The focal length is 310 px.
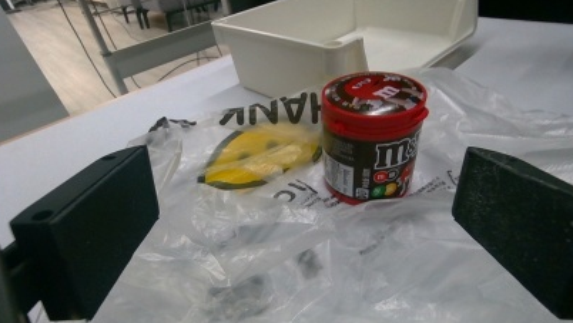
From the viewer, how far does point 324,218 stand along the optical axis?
17.4 centimetres

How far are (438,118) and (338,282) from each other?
15.9cm

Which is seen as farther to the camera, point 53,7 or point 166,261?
point 53,7

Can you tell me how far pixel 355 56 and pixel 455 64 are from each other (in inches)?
7.89

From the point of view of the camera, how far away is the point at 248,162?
252mm

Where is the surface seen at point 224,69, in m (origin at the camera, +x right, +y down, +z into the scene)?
(-0.092, -0.138, 0.460)

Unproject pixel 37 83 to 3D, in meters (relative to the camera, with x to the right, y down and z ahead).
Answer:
(-1.045, -0.329, 1.281)

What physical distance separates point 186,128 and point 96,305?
19.8cm

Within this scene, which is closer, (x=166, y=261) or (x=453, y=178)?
(x=166, y=261)

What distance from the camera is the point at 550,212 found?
0.07m

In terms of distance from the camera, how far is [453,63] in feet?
1.29

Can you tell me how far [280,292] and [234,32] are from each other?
0.898 feet

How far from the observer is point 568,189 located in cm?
6.3

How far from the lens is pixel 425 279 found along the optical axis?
0.545 ft

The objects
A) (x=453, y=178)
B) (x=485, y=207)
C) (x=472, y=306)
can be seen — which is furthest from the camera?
(x=453, y=178)

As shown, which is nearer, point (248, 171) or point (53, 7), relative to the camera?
point (248, 171)

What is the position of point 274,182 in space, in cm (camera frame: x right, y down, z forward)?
(-1.0, 1.7, 23.9)

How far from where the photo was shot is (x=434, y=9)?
43.6 cm

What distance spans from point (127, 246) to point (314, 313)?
0.12m

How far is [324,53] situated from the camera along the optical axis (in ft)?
0.84

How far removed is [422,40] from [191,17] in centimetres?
240.4

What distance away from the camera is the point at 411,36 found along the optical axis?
18.39 inches

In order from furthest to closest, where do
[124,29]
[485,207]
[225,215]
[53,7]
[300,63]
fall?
1. [53,7]
2. [124,29]
3. [300,63]
4. [225,215]
5. [485,207]
